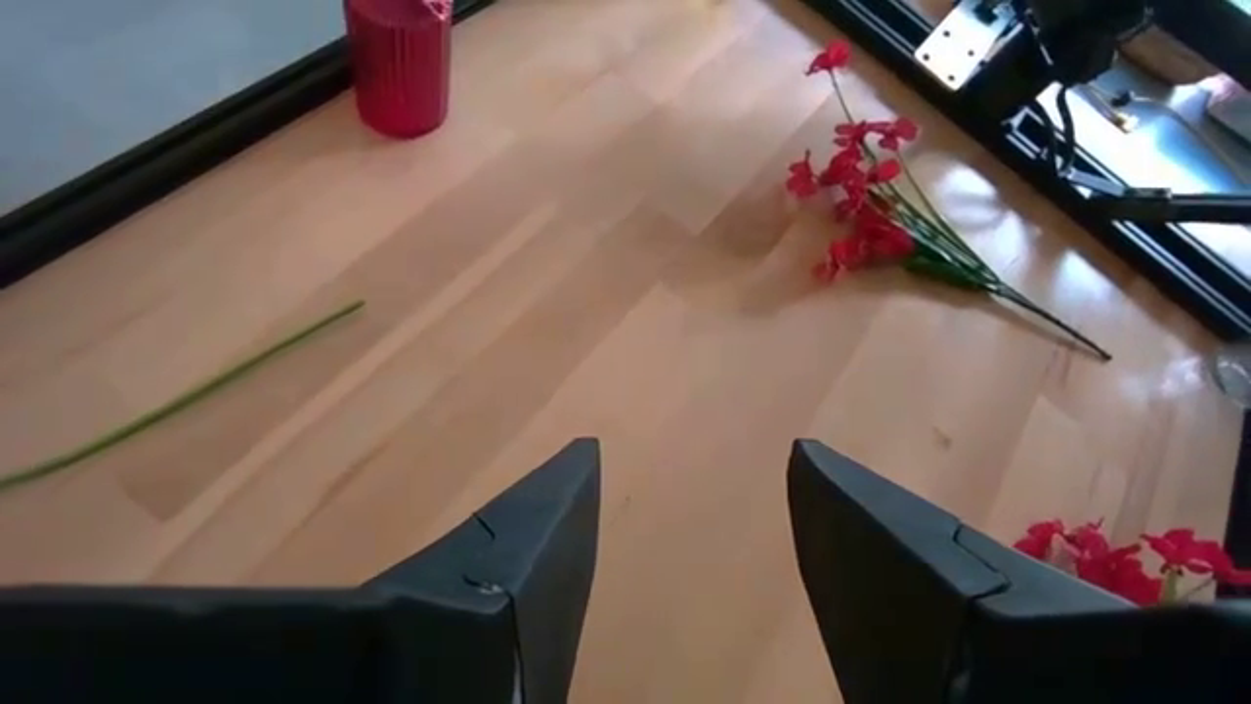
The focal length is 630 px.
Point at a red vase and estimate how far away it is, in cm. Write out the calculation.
Pixel: (395, 61)
Opposite edges: (352, 70), (448, 70)
Size in the image = 448 - 352 = 96 px
Real size ~ 5.6 cm
Depth = focal length * real size / size in the image = 630 * 5.6 / 96 = 36.8 cm
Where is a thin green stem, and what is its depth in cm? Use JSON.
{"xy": [180, 401], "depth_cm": 31.8}
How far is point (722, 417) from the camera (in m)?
0.40
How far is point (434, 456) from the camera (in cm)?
34.4
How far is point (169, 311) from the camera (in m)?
0.33
